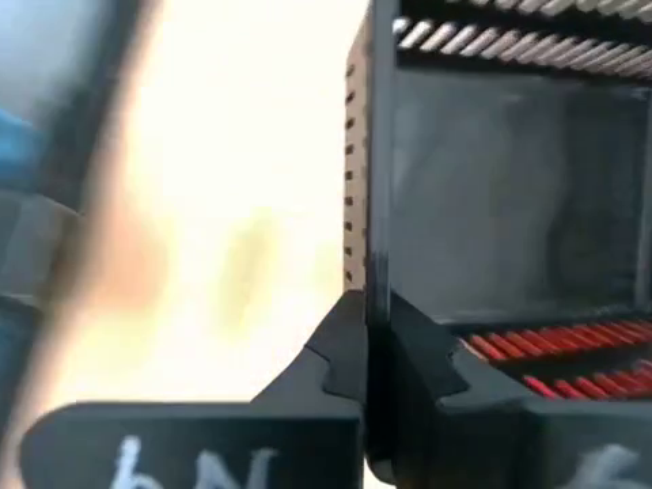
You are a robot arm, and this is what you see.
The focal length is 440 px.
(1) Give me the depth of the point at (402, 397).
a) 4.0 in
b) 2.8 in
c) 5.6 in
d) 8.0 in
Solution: b) 2.8 in
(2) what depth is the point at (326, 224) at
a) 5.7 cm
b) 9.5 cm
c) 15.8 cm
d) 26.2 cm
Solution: d) 26.2 cm
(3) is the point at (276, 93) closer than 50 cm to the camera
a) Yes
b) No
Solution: a) Yes
